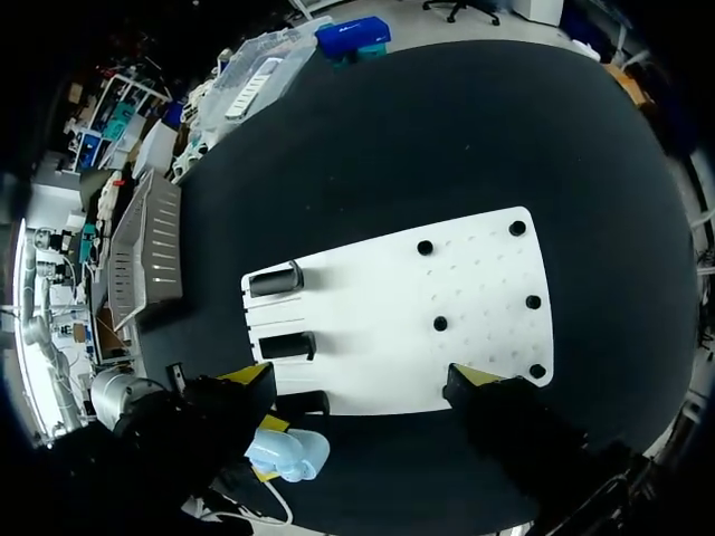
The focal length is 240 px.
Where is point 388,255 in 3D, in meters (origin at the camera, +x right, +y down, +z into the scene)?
(0.021, -0.021, 0.194)

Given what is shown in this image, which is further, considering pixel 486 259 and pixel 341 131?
pixel 341 131

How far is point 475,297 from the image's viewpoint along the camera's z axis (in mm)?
171

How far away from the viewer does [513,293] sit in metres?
0.16

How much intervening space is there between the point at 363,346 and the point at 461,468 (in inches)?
6.91

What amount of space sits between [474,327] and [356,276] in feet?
0.35

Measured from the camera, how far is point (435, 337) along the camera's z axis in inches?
7.08

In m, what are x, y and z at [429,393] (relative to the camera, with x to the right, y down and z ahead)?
(0.057, 0.097, 0.179)

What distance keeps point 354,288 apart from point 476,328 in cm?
10.8

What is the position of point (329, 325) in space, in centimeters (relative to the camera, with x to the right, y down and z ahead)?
(-3.0, 4.1, 20.9)

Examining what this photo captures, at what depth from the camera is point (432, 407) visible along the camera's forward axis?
6.99 inches

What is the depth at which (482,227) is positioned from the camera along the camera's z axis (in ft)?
0.56

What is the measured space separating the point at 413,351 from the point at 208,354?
0.29 metres

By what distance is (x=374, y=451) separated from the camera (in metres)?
0.20

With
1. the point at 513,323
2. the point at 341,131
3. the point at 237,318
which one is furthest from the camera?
the point at 237,318

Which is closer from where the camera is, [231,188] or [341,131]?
[341,131]

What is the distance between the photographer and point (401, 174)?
7.92 inches

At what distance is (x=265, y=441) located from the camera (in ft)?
0.32

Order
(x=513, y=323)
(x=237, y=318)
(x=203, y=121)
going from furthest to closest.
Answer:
(x=203, y=121) > (x=237, y=318) > (x=513, y=323)

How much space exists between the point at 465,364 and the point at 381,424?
10.0 cm

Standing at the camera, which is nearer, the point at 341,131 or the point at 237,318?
the point at 341,131

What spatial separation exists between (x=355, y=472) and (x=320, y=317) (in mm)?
190

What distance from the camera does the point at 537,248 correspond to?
0.507 feet
